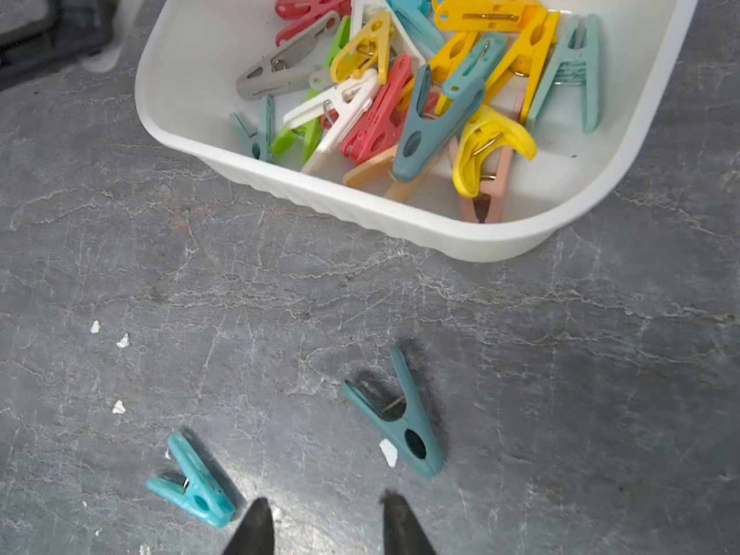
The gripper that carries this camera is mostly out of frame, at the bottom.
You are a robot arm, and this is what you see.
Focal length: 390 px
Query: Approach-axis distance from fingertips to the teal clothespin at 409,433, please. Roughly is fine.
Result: Around 8cm
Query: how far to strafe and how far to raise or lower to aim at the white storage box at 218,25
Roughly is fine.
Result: Left: 7cm and up: 12cm
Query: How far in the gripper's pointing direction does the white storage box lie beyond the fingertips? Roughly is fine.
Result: Around 23cm
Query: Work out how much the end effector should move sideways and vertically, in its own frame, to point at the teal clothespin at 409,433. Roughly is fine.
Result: Right: 4cm and down: 5cm
